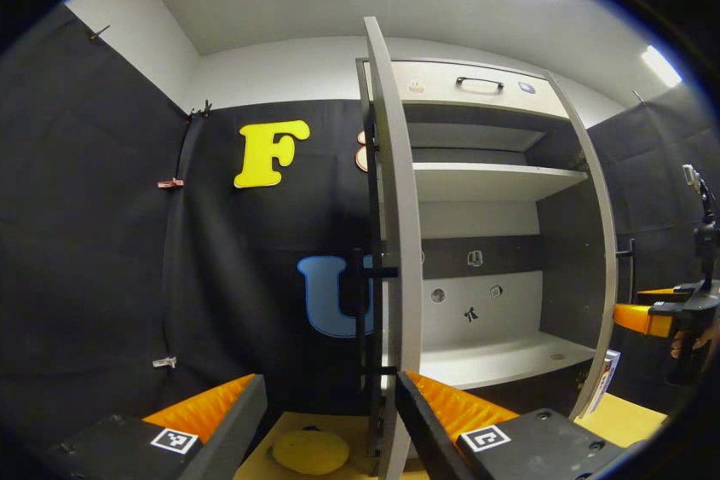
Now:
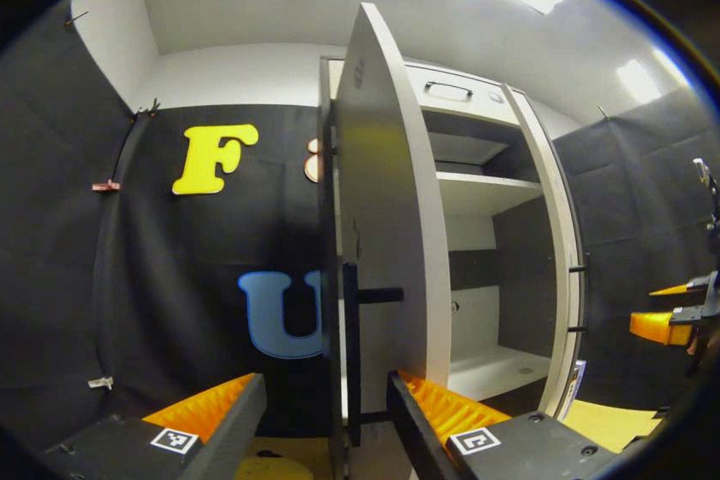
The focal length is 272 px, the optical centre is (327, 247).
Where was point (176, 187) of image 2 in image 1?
[237, 182]
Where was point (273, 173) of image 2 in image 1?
[326, 165]
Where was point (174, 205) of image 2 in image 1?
[235, 197]
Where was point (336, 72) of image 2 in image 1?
[368, 73]
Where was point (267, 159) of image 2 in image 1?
[320, 152]
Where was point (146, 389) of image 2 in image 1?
[208, 367]
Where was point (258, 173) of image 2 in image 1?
[312, 165]
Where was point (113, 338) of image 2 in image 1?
[179, 320]
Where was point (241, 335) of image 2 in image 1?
[299, 316]
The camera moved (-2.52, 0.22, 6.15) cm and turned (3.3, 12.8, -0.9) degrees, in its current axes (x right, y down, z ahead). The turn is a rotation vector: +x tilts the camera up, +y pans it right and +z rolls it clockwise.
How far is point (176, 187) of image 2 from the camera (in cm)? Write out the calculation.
Same point in image 1: (237, 182)
Lens distortion: too large to triangulate
Depth ~ 80.7 cm
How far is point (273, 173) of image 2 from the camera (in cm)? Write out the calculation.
Same point in image 1: (326, 165)
Lens distortion: too large to triangulate
Depth ~ 90.5 cm
